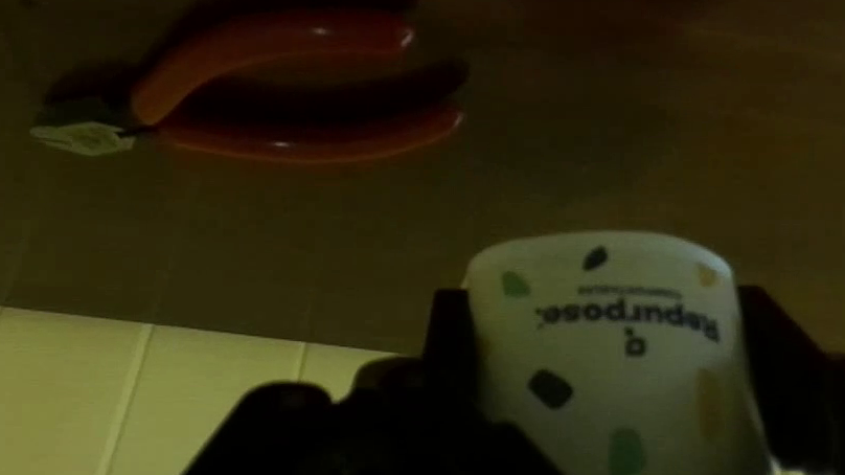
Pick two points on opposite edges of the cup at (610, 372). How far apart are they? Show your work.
True span ≈ 4.9 cm
Edges: (478, 386), (745, 358)
Apparent span = sqrt((745 - 478)^2 + (386 - 358)^2) = 268 px
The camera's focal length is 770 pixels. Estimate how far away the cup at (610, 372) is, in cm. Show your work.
Depth = focal length * true span / apparent span = 770 * 4.9 / 268 = 14.1 cm
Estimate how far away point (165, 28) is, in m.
0.179
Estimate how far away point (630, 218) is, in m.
0.231
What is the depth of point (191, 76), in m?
0.177
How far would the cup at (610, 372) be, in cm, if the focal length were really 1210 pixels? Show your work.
Depth = focal length * true span / apparent span = 1210 * 4.9 / 268 = 22.1 cm
